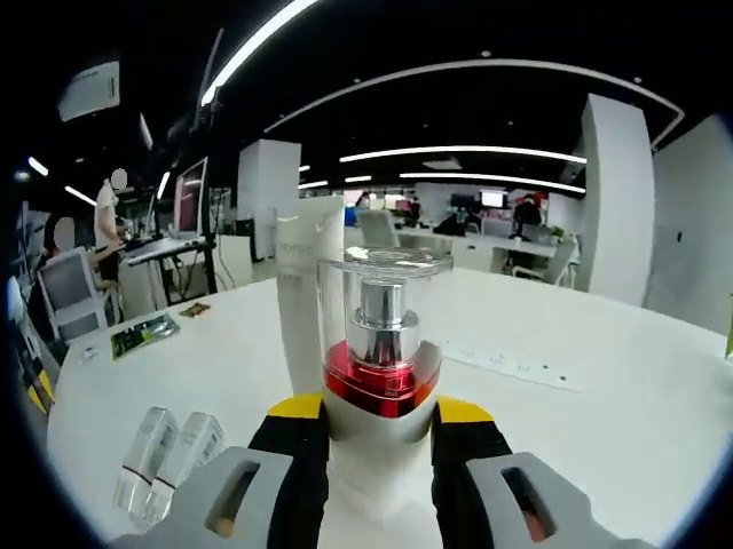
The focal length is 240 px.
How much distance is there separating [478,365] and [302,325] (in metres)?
0.248

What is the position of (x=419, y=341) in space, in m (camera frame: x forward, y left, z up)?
(0.082, -0.013, -0.019)

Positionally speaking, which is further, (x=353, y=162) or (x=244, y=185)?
(x=353, y=162)

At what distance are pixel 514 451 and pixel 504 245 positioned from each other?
83.92 inches

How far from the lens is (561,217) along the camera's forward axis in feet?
13.381

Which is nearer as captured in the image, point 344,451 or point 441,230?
point 344,451

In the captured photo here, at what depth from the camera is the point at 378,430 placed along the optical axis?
79mm

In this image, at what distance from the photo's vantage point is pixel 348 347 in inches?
3.18

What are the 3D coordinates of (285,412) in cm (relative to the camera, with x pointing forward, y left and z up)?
(8.2, 3.8, -5.0)

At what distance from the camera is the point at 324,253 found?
0.113m

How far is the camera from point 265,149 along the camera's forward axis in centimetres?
364.5

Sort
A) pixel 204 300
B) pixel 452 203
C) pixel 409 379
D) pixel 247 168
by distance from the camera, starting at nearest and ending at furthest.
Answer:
1. pixel 409 379
2. pixel 204 300
3. pixel 247 168
4. pixel 452 203

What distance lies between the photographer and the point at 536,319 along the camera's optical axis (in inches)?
16.84

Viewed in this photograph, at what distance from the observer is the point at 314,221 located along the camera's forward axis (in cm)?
11.4

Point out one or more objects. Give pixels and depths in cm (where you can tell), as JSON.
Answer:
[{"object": "white table", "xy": [594, 458]}, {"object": "upright pump bottle", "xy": [379, 344], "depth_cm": 7.6}, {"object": "white tube", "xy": [306, 286], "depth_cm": 12.3}]

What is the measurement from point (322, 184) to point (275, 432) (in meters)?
5.924

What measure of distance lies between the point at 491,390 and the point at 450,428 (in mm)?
204

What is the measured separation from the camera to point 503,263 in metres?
2.159
